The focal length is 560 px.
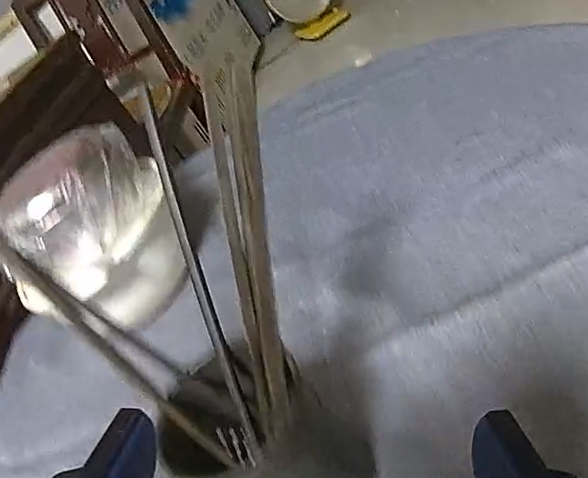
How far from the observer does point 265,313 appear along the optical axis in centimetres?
24.3

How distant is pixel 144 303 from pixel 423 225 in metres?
0.25

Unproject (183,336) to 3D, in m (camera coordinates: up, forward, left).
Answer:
(-0.081, 0.456, 0.093)

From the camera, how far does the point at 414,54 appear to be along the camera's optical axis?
0.61m

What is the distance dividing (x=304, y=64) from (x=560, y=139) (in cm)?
207.6

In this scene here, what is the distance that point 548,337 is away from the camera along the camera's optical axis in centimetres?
29.4

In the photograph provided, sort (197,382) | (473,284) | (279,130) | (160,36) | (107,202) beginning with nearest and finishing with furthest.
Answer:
(197,382) < (473,284) < (107,202) < (279,130) < (160,36)

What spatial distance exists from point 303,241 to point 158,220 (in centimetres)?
12.4

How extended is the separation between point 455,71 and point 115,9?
1.25 metres

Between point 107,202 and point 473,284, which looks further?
point 107,202

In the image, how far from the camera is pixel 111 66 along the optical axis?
4.962ft

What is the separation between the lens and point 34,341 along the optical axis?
57.2 centimetres

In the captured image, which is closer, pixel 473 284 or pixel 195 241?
pixel 473 284

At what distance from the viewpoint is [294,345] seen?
1.276 feet

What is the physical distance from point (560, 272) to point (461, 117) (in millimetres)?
208

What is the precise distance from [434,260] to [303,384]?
0.18 m

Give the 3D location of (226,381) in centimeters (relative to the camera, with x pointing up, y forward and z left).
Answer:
(-7.0, 26.7, 3.3)

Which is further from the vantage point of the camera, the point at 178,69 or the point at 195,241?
the point at 178,69

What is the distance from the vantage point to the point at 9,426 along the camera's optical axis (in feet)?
1.60

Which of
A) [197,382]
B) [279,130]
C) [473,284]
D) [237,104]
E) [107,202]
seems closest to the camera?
[237,104]

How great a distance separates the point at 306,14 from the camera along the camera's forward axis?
2.43 m

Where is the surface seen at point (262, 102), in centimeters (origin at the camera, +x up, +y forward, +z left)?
(56.9, 227.1, 13.3)

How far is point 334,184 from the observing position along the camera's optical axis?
19.77 inches
